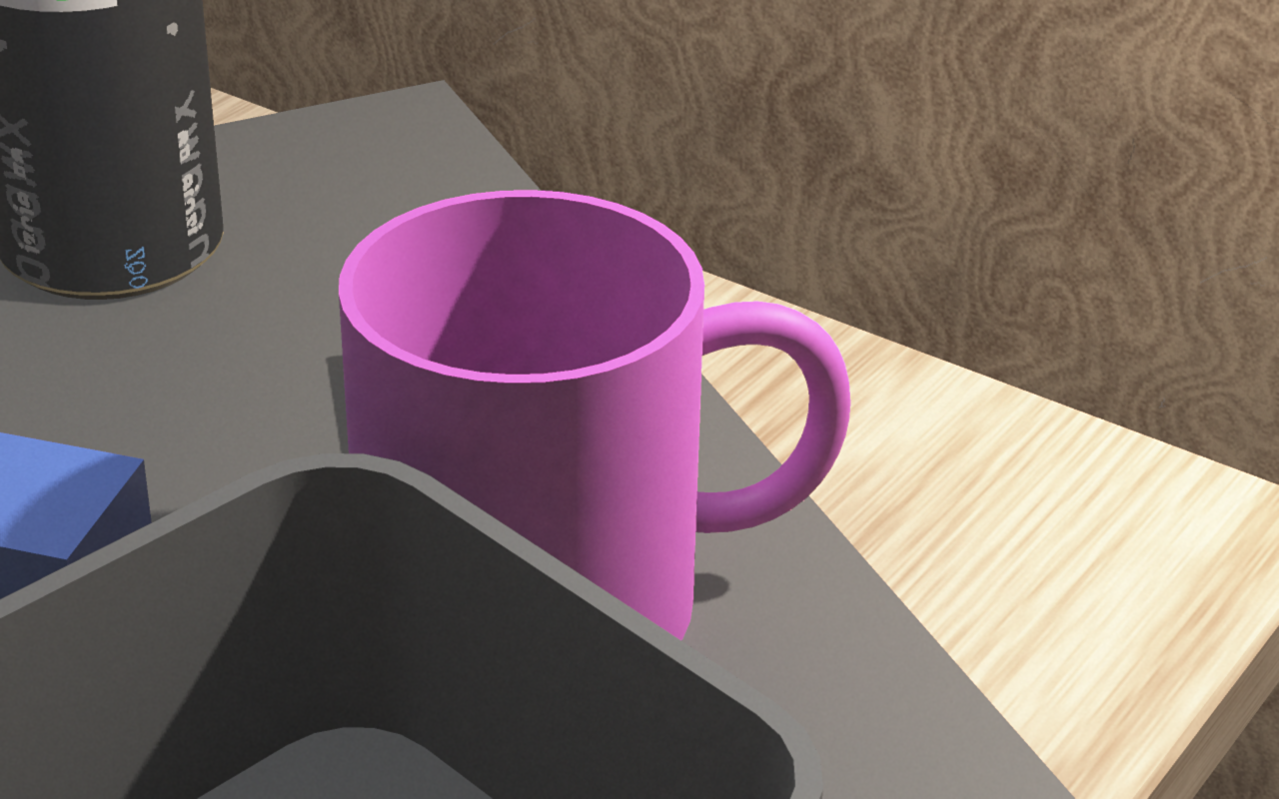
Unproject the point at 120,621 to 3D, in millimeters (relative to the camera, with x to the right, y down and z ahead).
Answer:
(-104, 45, 490)

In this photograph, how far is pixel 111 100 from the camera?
2.176 feet

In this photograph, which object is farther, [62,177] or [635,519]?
[62,177]

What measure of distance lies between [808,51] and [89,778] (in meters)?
0.551

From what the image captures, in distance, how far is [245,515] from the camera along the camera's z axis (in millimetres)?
503

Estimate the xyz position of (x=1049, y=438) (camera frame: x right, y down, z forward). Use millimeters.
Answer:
(110, 11, 653)

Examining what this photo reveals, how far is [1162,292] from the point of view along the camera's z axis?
0.931 metres

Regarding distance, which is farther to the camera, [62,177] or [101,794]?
[62,177]

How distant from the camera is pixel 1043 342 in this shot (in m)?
0.975

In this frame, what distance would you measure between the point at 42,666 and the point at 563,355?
166mm

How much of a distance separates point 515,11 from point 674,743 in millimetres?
635

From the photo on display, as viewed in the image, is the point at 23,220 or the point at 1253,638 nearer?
the point at 1253,638

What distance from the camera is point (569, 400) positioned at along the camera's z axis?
513 millimetres

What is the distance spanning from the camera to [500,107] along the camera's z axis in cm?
109.1

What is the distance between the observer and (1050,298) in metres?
0.963

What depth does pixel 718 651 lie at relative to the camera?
578 millimetres

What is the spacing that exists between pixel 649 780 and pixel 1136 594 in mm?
169
